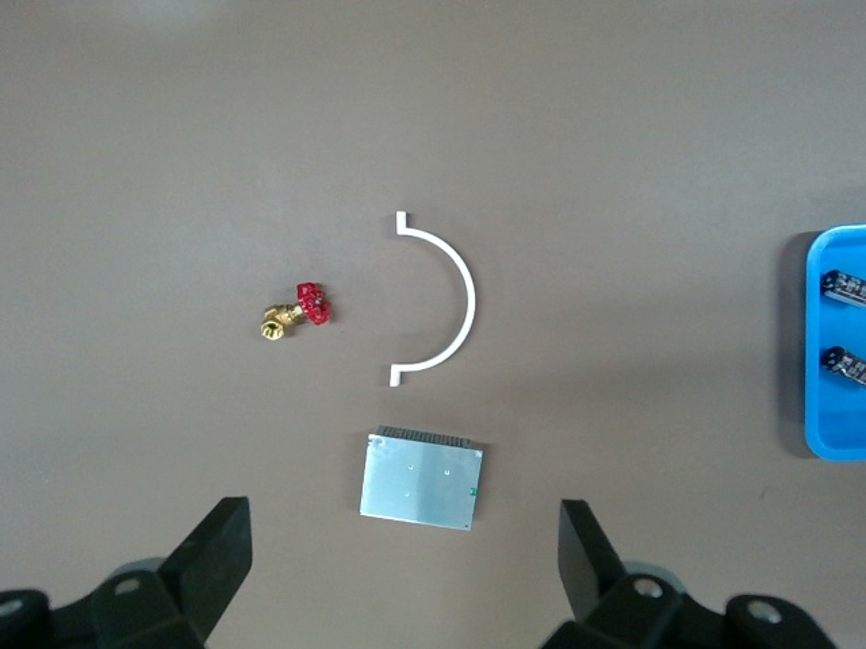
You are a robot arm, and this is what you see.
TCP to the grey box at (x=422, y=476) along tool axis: 17 in
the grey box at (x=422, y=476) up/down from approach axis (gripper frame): down 6 in
